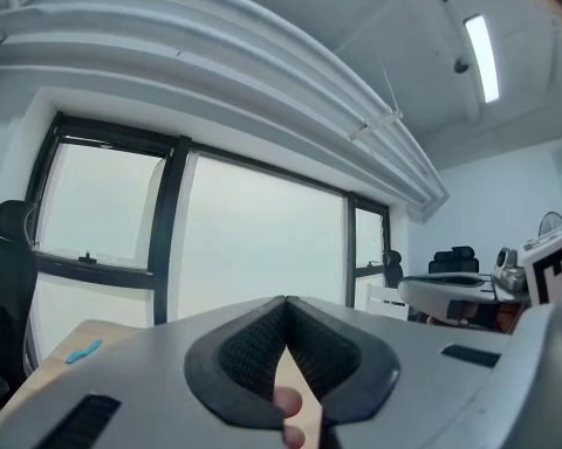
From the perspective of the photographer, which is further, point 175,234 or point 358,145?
point 358,145

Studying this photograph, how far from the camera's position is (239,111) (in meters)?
0.927

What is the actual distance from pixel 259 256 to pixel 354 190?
3.995 feet

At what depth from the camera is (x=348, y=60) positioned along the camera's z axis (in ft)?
4.941

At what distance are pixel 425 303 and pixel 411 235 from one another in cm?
258.7

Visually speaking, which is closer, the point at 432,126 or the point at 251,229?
the point at 251,229

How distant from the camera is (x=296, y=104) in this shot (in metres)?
0.961

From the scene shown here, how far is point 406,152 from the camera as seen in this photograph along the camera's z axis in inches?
53.33

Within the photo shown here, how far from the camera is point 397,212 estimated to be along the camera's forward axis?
2.165 m

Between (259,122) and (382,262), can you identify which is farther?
(382,262)

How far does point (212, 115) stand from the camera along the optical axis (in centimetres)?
83.1

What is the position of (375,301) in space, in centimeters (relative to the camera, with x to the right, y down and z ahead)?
(76.4, 63.5, 129.0)

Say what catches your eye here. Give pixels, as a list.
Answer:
- marker (82,354)

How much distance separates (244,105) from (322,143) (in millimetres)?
661

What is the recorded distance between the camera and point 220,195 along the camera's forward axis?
1.171 m

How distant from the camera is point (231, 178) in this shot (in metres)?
1.218

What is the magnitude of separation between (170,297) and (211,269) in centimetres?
31.2

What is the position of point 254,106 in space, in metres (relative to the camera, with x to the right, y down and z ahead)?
(-0.168, -0.743, 0.972)
